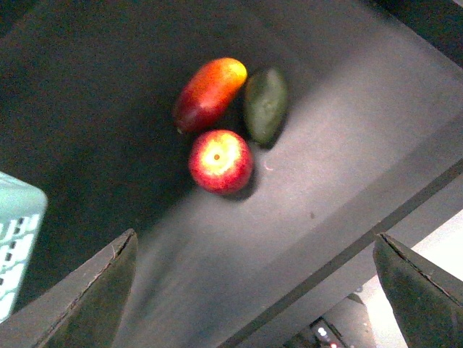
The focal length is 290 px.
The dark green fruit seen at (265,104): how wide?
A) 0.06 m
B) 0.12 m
A)
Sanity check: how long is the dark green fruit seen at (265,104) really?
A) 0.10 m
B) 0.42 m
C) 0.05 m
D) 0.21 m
A)
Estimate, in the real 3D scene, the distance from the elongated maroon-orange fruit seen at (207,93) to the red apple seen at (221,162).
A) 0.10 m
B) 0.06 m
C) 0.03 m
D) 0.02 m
A)
